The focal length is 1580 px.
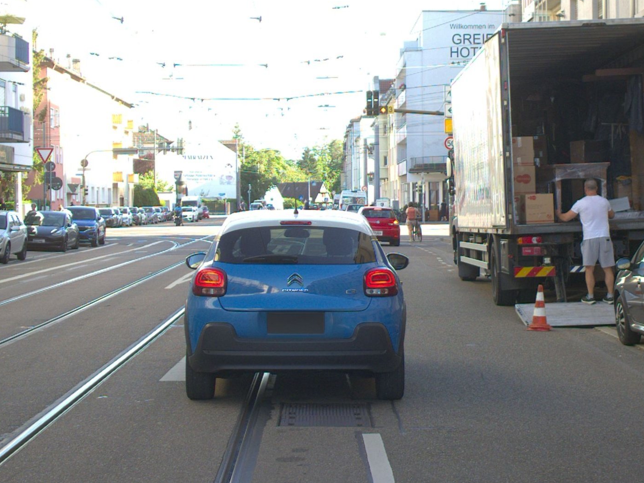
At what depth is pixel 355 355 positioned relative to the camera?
1137 cm

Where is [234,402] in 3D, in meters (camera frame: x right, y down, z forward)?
(-0.67, 1.23, 12.17)

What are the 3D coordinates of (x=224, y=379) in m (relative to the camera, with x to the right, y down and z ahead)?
(-0.74, 1.04, 11.98)

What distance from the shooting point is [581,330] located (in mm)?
19703

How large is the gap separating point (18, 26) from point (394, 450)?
167 ft

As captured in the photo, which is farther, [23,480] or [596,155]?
[596,155]

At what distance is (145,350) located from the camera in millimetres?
16577

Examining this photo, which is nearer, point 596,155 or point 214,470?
point 214,470

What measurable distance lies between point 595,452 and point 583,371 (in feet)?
16.6

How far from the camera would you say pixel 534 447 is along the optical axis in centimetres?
988

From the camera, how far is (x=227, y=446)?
10.0 meters

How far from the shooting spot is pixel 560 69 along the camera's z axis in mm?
28924

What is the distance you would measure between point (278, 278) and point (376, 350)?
88 centimetres

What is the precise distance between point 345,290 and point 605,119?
14456 mm

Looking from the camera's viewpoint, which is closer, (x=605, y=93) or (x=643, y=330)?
(x=643, y=330)

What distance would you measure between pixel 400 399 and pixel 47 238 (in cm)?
4480

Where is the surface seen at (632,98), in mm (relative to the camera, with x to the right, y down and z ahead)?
(4917, -2249, 24932)

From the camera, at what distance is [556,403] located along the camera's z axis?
12266 mm

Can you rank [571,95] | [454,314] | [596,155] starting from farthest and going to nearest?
[571,95] → [596,155] → [454,314]

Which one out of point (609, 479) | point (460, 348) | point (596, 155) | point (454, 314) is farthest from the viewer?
point (596, 155)

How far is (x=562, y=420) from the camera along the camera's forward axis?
37.2 ft

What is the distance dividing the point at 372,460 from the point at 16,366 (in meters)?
6.53

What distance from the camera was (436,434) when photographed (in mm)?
10415
